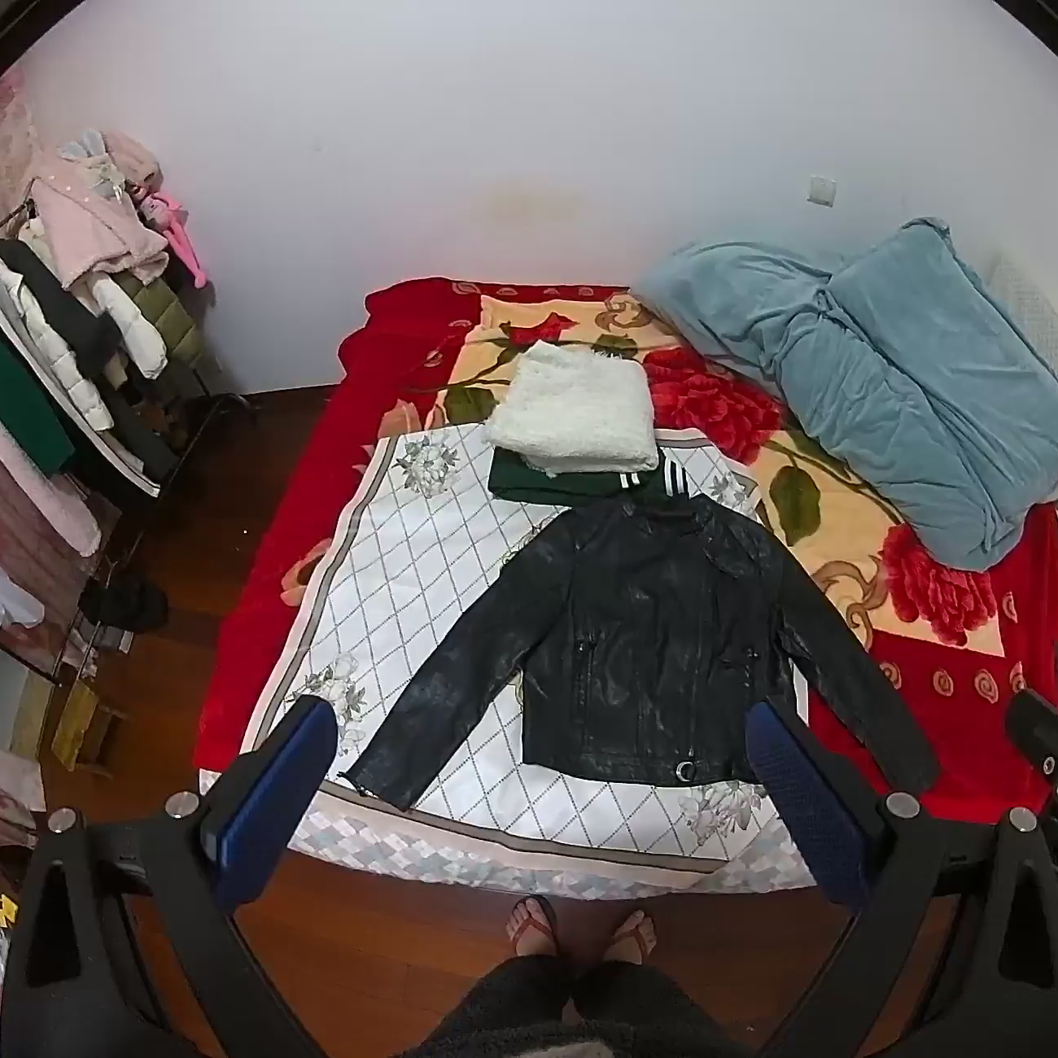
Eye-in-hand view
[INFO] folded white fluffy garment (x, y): (576, 411)
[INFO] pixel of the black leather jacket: (640, 636)
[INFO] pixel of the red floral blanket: (942, 699)
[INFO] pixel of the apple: apple not visible
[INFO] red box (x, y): no red box in this image
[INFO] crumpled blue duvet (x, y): (909, 382)
